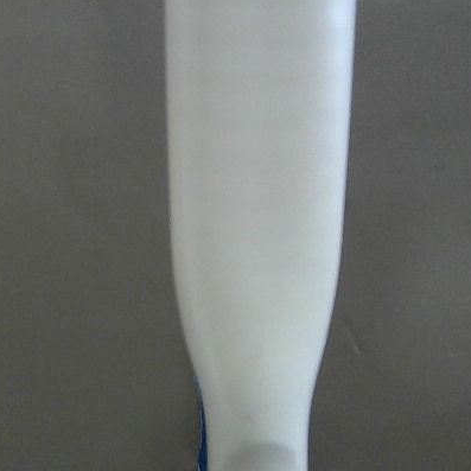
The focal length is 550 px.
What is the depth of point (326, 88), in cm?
11.3
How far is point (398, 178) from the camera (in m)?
0.258
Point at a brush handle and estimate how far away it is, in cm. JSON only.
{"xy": [262, 10], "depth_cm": 10.9}
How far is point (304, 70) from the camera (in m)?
0.111
